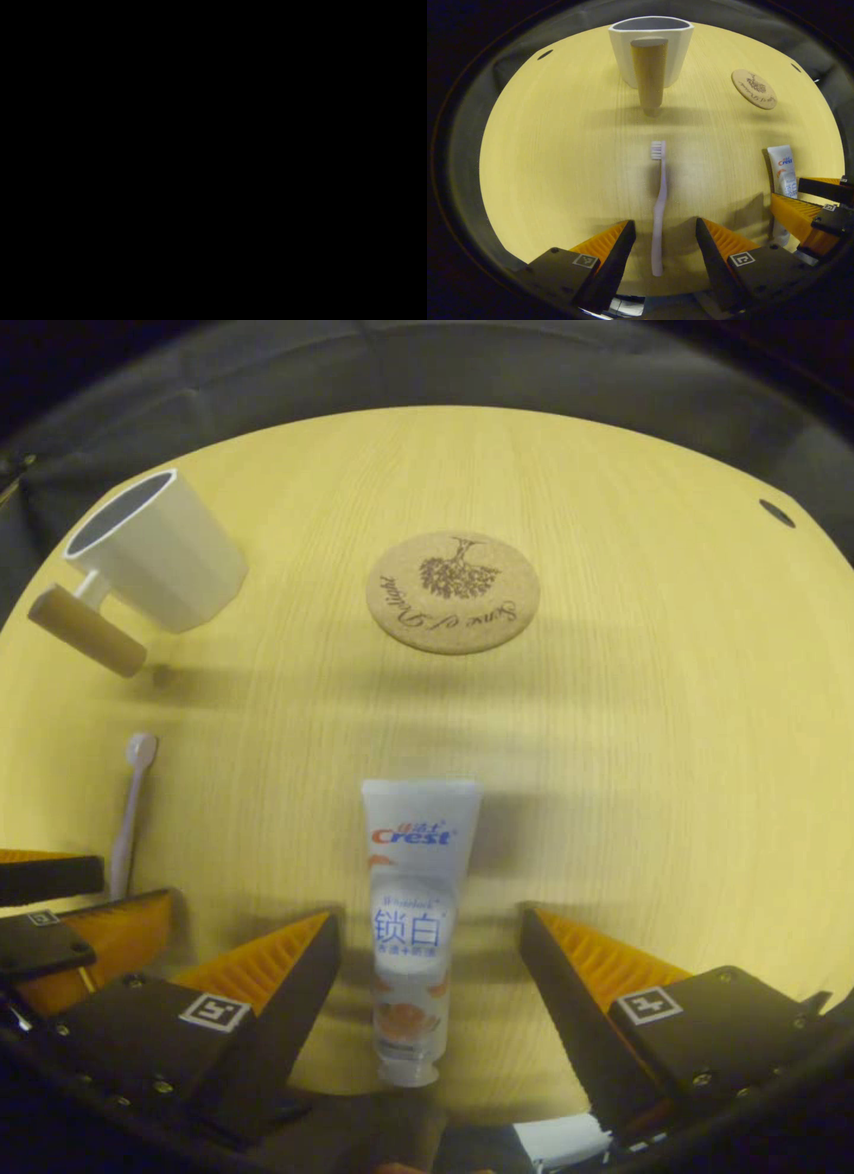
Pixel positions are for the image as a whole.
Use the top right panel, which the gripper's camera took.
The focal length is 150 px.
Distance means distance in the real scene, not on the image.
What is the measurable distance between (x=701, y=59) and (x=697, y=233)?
0.278 meters

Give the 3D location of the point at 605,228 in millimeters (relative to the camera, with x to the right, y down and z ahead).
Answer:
(-41, 85, 137)

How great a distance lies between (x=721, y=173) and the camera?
136 millimetres

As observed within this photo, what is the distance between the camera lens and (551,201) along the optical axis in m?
0.147

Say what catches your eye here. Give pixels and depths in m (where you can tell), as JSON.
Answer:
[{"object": "cup", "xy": [651, 50]}, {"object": "desktop", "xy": [551, 156], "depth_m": 0.155}, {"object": "toothbrush", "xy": [658, 209], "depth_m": 0.131}]

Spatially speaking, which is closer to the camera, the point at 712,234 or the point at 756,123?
the point at 712,234

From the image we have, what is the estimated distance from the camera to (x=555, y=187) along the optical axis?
149 millimetres

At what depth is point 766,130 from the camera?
0.139 m

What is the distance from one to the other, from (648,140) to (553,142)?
119 millimetres

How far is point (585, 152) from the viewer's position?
15.1 centimetres

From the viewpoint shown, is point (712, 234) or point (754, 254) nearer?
point (754, 254)

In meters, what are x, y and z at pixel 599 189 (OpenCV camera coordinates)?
(-0.045, 0.034, 0.144)

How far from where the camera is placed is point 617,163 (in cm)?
14.6

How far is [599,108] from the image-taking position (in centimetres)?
15.7

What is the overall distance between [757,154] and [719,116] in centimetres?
7.4

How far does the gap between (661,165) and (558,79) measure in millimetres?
233

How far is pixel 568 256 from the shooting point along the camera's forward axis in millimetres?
66

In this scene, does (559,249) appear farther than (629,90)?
No
